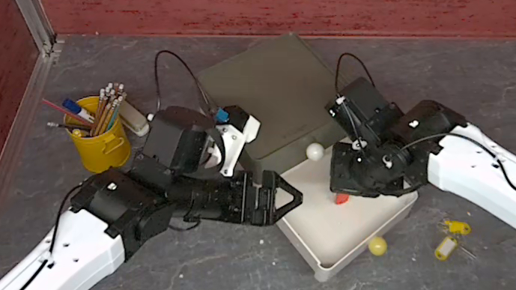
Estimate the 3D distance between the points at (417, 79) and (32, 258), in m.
0.867
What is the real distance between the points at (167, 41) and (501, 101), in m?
0.739
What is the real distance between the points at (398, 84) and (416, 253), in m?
0.377
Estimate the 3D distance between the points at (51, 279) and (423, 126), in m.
0.392
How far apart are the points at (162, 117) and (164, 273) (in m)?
0.418
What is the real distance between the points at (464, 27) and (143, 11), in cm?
73.6
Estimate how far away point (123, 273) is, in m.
0.898
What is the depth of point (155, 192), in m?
0.585
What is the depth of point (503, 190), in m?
0.512
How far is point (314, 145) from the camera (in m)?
0.829
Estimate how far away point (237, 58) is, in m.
0.911
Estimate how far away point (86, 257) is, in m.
0.492
